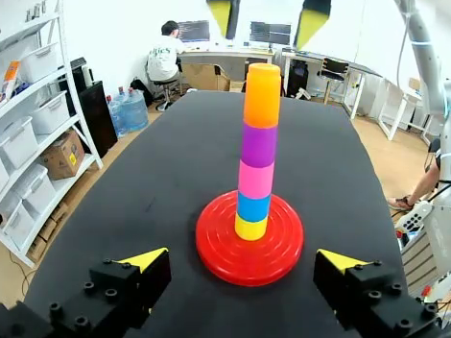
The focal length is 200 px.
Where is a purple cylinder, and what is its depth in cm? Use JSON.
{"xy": [258, 149], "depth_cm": 19.3}
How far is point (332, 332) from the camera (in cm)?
19.7
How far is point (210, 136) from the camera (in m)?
0.55
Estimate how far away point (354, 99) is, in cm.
251.1
